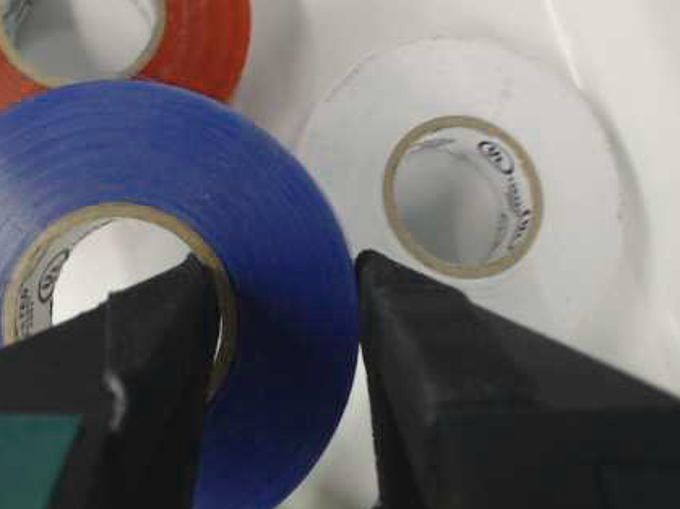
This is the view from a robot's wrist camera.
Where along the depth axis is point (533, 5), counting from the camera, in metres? About 0.263 metres.
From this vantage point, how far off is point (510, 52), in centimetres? About 23.6 centimetres.
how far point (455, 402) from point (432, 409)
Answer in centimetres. About 0.3 centimetres.
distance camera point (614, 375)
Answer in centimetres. About 10.0 centimetres.
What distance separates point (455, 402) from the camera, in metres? About 0.093 metres.
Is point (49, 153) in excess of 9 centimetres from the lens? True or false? True.
